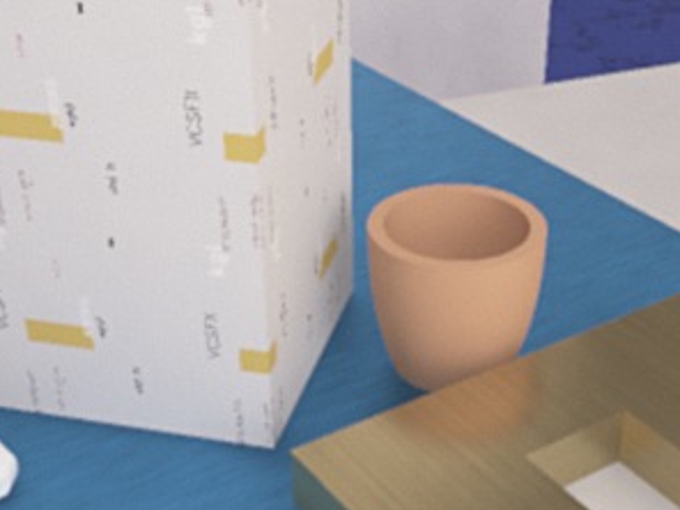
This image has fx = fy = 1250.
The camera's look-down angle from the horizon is 30 deg.
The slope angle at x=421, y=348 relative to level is 79 deg.
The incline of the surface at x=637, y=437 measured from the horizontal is 89 deg.
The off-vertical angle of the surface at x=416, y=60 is 0 deg.
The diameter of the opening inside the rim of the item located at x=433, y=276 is 42 millimeters.
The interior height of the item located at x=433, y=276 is 43 millimeters.
